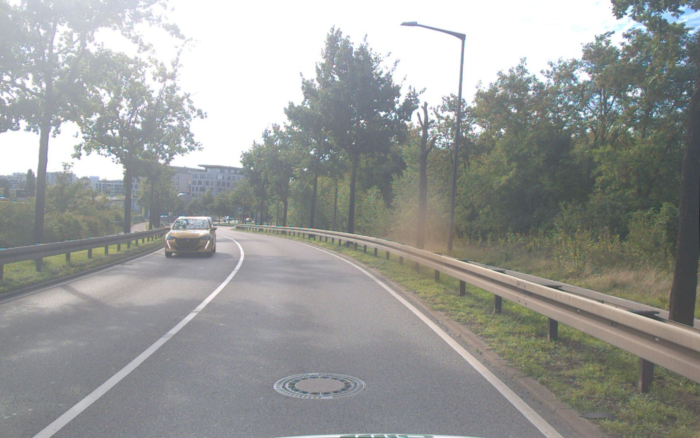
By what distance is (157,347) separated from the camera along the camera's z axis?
6955 millimetres

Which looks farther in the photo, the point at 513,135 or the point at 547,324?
the point at 513,135

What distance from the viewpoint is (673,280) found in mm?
12426

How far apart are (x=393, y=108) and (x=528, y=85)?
57.7 feet

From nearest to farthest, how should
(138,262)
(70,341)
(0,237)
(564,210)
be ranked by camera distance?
(70,341) < (138,262) < (0,237) < (564,210)

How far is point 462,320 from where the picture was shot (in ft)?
27.9

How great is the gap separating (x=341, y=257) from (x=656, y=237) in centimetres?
1127

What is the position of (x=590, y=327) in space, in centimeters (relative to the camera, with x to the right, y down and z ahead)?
(214, 97, 535)

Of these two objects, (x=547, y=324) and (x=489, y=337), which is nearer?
(x=489, y=337)

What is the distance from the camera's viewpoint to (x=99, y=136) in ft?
83.9

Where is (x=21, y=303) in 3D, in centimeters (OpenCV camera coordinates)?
(-597, 150, 1051)

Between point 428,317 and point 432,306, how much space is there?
690 mm

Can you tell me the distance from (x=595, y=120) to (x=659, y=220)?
1186cm

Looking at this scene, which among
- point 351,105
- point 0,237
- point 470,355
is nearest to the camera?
point 470,355

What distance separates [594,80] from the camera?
110 feet

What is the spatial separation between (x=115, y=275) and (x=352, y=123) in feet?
51.3

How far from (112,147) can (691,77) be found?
26.2 m

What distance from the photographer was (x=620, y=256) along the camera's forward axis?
2028 centimetres

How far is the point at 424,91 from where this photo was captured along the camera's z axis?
2819 centimetres

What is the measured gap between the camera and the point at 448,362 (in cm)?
631

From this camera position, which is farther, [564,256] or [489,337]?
[564,256]

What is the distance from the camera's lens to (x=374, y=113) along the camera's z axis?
95.7 ft

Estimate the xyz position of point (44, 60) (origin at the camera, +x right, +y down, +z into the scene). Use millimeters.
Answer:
(-8025, -3808, 15178)
